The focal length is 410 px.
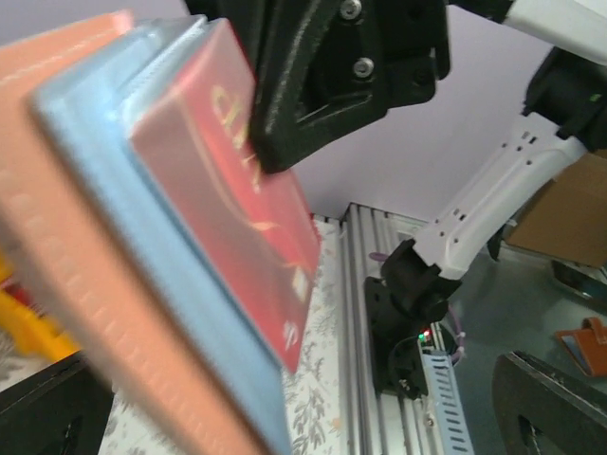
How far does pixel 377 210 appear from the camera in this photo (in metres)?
0.842

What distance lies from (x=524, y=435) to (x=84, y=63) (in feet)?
0.346

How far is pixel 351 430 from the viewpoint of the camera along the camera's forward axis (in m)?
0.466

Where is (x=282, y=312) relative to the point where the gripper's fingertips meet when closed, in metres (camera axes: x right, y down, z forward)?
(-0.006, -0.011, 0.017)

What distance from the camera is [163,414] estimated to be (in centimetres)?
6.4

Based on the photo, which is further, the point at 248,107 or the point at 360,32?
the point at 360,32

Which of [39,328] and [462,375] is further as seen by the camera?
[462,375]

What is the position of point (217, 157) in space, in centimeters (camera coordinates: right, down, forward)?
(-1.9, -1.5, 8.8)

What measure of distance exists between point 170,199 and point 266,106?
0.157 ft

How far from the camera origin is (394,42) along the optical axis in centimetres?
15.8

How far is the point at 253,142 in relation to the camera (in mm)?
107

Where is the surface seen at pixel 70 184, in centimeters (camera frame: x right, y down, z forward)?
(-3.0, -0.6, 5.3)

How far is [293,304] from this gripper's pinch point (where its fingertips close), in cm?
2.8

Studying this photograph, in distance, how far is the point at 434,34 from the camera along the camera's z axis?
15.7 cm

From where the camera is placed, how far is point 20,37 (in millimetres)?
660

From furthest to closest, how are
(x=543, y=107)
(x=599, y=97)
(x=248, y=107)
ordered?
(x=543, y=107)
(x=599, y=97)
(x=248, y=107)

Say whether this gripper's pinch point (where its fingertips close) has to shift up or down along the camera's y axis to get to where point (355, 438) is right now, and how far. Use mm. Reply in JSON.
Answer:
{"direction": "down", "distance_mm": 202}

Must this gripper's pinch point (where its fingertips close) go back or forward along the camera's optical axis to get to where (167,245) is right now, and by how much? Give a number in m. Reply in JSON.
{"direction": "back", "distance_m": 0.027}

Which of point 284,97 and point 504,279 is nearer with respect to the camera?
point 284,97

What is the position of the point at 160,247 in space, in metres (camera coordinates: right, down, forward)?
(-0.023, 0.003, 0.066)

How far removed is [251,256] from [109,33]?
0.054 m

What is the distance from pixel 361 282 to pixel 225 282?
1.943ft

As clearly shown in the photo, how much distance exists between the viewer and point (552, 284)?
0.803 metres

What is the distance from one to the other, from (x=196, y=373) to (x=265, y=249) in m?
0.041

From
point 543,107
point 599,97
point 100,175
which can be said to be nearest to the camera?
point 100,175

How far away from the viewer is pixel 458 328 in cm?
62.4
